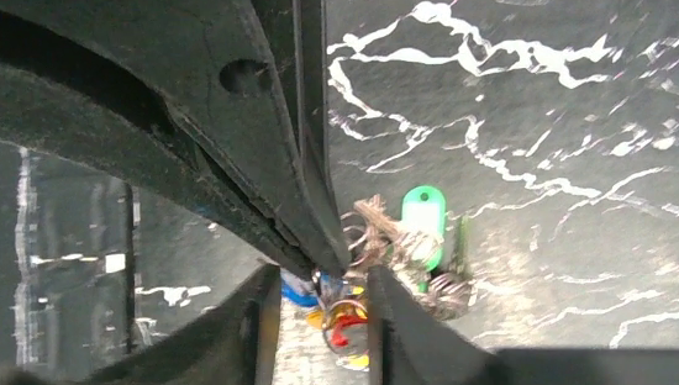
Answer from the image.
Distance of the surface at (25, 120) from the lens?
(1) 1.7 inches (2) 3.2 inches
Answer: (2) 3.2 inches
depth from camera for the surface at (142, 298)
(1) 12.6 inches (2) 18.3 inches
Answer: (1) 12.6 inches
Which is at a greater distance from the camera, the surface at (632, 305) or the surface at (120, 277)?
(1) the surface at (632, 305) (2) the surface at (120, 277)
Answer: (2) the surface at (120, 277)
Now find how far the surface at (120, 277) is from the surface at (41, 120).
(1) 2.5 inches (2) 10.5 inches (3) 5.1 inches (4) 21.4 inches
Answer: (2) 10.5 inches
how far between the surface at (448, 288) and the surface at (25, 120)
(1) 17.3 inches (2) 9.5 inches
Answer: (2) 9.5 inches
